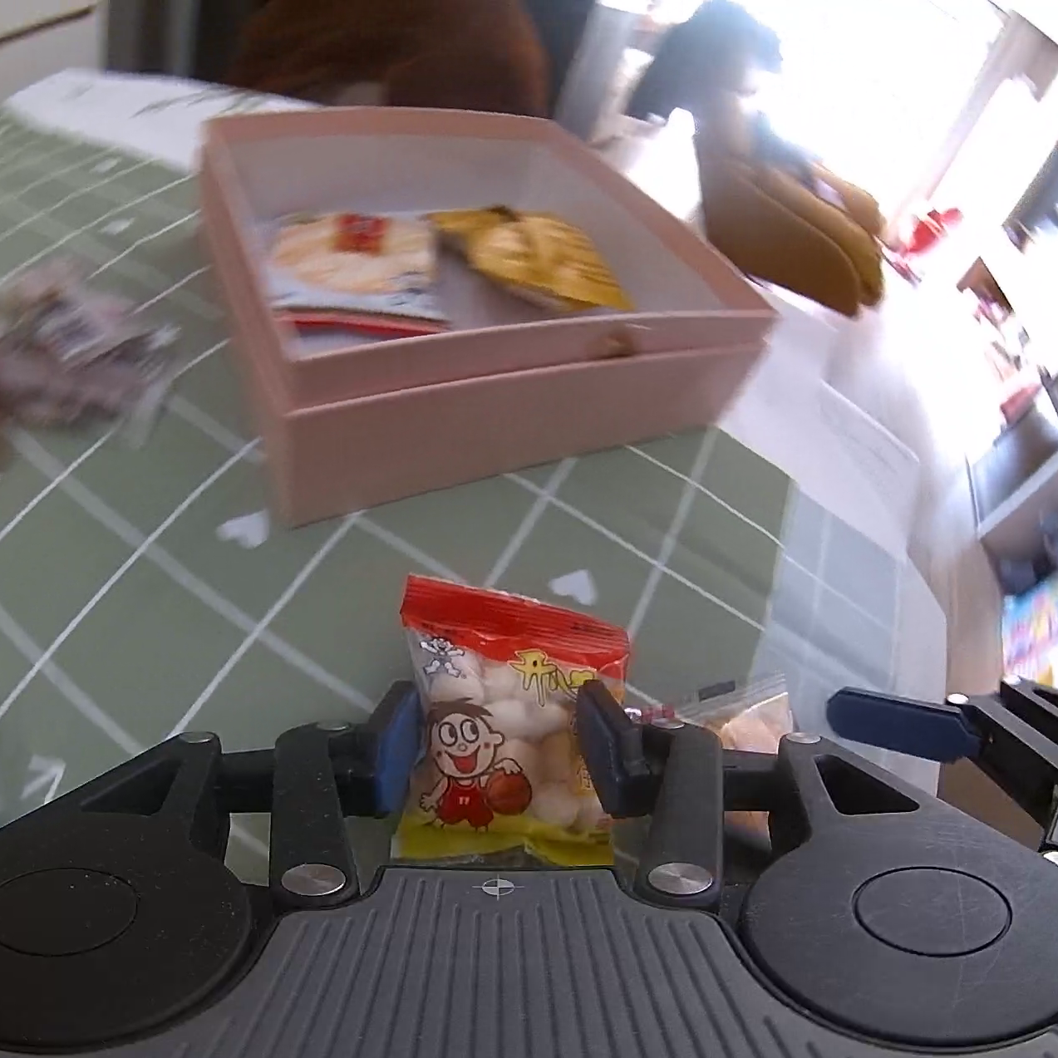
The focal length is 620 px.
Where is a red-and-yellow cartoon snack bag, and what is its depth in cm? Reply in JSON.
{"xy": [515, 732], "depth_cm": 14.1}
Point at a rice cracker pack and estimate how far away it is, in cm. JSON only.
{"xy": [353, 258], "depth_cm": 25.1}
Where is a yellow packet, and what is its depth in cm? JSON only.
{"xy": [536, 258], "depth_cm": 25.5}
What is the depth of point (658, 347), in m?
0.208
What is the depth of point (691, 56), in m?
1.329
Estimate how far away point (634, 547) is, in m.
0.227
